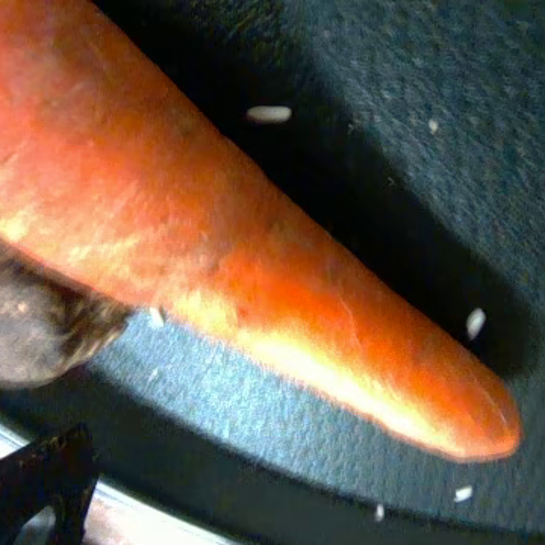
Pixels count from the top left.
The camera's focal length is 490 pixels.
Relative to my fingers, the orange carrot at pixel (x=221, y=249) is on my left.
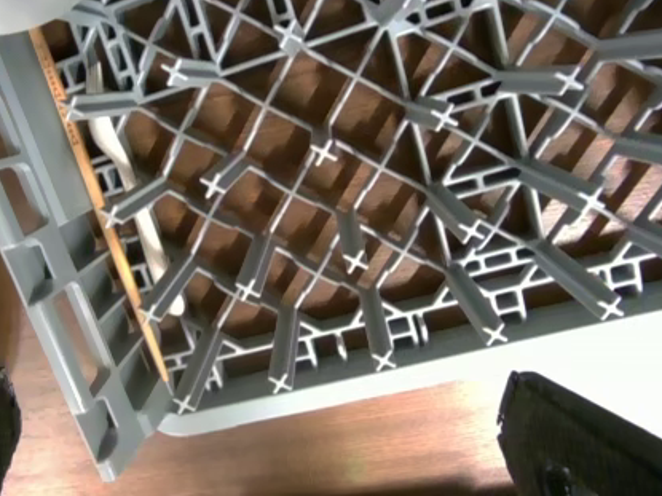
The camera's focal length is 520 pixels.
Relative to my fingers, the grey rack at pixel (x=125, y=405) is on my left.
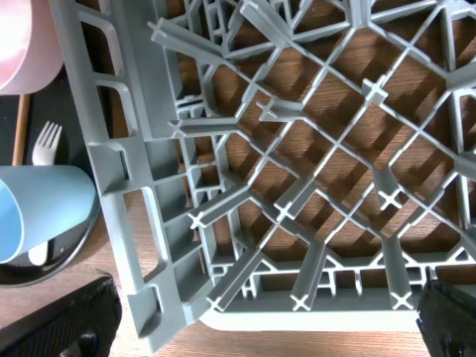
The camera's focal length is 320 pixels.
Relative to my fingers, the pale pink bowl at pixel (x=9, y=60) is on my left.
